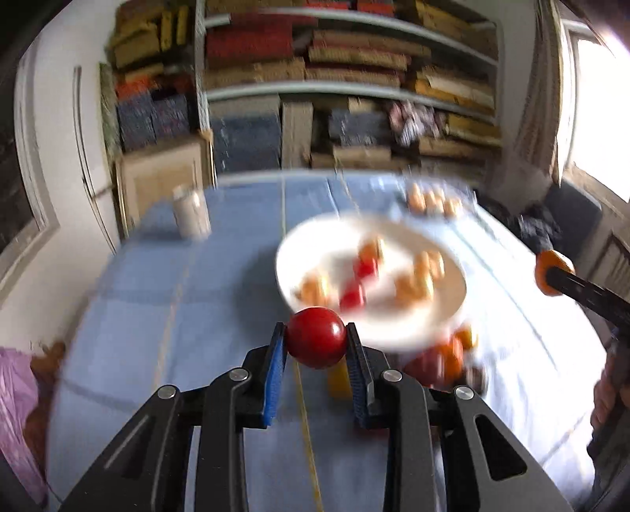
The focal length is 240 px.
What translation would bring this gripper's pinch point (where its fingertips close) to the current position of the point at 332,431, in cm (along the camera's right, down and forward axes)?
(1.5, 11.1, 5.1)

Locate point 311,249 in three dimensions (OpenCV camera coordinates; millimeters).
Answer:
(-7, -27, 358)

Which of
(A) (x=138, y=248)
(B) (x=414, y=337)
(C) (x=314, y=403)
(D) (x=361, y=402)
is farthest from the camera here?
(A) (x=138, y=248)

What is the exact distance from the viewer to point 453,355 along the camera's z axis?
0.646ft

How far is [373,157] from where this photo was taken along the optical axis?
1289mm

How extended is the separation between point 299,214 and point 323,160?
95.9cm

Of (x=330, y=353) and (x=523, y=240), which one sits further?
(x=523, y=240)

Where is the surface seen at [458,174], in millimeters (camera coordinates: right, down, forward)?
(929, -612, 1308)

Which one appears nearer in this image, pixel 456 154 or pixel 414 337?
pixel 414 337

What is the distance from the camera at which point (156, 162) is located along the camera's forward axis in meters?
1.031

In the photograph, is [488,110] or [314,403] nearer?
[314,403]

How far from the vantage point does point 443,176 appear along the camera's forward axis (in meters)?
1.308

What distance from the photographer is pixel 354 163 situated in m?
1.297

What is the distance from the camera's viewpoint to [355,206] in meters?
0.513

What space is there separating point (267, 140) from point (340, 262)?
1140mm

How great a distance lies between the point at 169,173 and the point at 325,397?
4.423 ft

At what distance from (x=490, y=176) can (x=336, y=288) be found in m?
1.772

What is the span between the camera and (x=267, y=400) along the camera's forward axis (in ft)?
0.235

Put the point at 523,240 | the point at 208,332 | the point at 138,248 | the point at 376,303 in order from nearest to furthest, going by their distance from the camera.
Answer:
the point at 208,332 < the point at 376,303 < the point at 138,248 < the point at 523,240

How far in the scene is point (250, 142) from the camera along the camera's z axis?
118.6 cm

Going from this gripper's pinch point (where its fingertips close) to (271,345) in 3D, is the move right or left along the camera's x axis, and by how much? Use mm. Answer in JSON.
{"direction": "left", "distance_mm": 19}

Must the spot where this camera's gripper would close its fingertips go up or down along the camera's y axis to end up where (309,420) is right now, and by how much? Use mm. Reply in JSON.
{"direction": "down", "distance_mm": 104}

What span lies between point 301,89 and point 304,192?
0.878 meters

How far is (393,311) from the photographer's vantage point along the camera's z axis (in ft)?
0.917

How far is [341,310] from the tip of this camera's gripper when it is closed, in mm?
140

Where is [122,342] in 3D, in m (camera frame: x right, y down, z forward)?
(-0.248, 0.095, 0.225)

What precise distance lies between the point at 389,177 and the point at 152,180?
1.223 m
